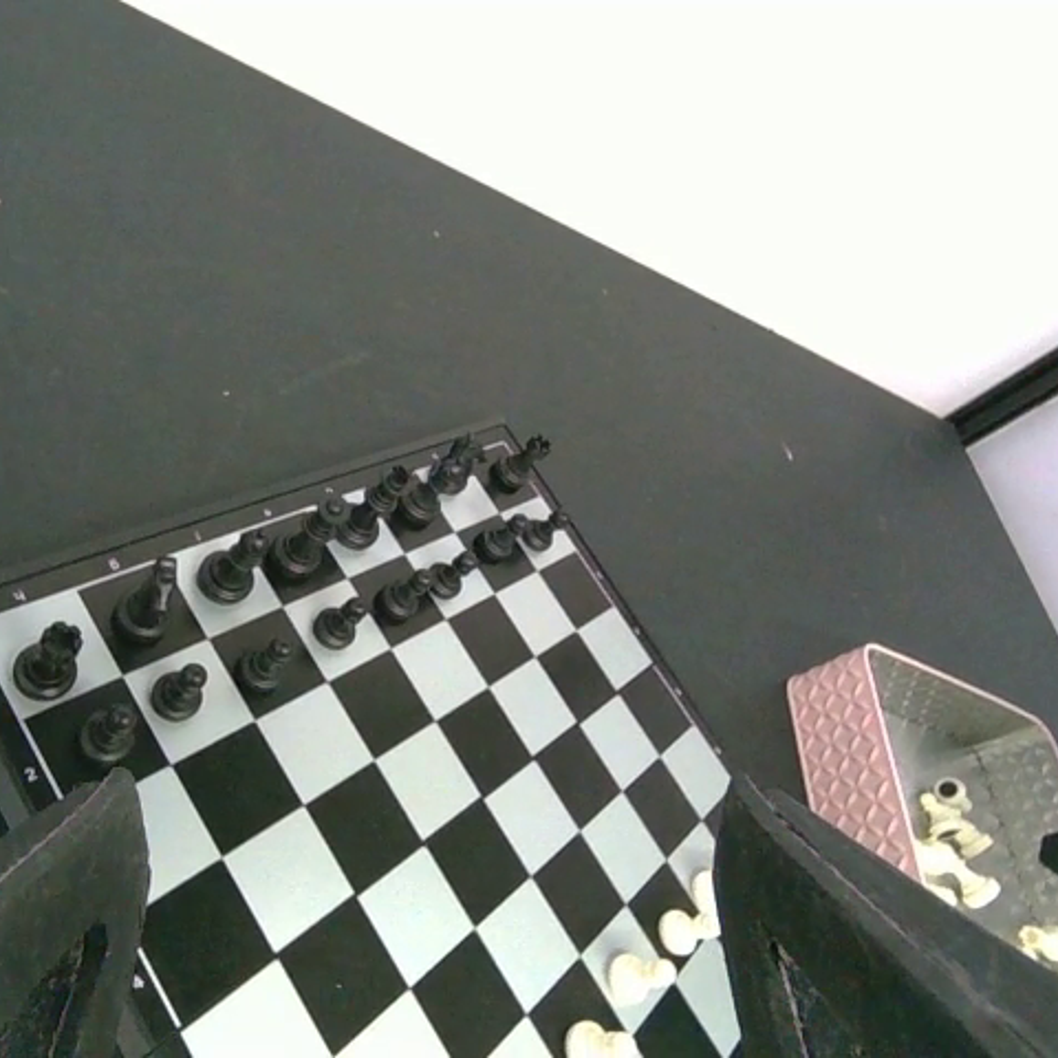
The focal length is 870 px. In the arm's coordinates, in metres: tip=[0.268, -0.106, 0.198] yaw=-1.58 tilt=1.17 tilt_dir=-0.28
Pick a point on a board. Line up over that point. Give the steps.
Board: at (413, 847)
Where the gripper would land: (50, 1024)
Error right in the image ~ 0.099 m
Error up in the image ~ 0.060 m
Image right, in the arm's axes = (cos(yaw), sin(yaw)) = (cos(-1.58), sin(-1.58)) = (-0.009, -1.000)
Image up, in the arm's axes = (-sin(yaw), cos(yaw)) = (1.000, -0.009)
Move = error right * image right + error up * image up = 0.099 * (-0.009, -1.000) + 0.060 * (1.000, -0.009) = (0.059, -0.100) m
Goal = tip + move = (0.268, -0.106) + (0.059, -0.100) = (0.327, -0.206) m
Distance to move = sqrt(0.059**2 + (-0.100)**2) = 0.116 m
Lined up to begin with (within 0.02 m)? 0.116 >= 0.02, so no
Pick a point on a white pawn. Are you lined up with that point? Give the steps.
White pawn: at (633, 975)
Where the gripper would land: (50, 1024)
Error right in the image ~ 0.186 m
Error up in the image ~ 0.029 m
Image right, in the arm's axes = (cos(yaw), sin(yaw)) = (cos(-1.58), sin(-1.58)) = (-0.009, -1.000)
Image up, in the arm's axes = (-sin(yaw), cos(yaw)) = (1.000, -0.009)
Move = error right * image right + error up * image up = 0.186 * (-0.009, -1.000) + 0.029 * (1.000, -0.009) = (0.027, -0.186) m
Goal = tip + move = (0.268, -0.106) + (0.027, -0.186) = (0.295, -0.292) m
Distance to move = sqrt(0.027**2 + (-0.186)**2) = 0.188 m
Lined up (within 0.02 m)? 0.188 >= 0.02, so no
